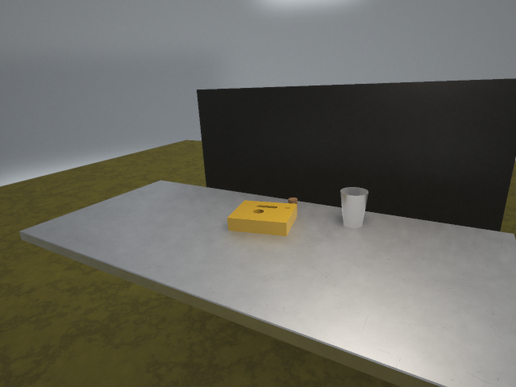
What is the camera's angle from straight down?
Approx. 71 degrees.
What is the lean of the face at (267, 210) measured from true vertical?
Approx. 87 degrees.
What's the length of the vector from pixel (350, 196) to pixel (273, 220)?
Approx. 208 mm.
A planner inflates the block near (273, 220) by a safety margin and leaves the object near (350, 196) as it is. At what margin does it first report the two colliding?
Approx. 130 mm.
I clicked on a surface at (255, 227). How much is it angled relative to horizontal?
Approx. 90 degrees.
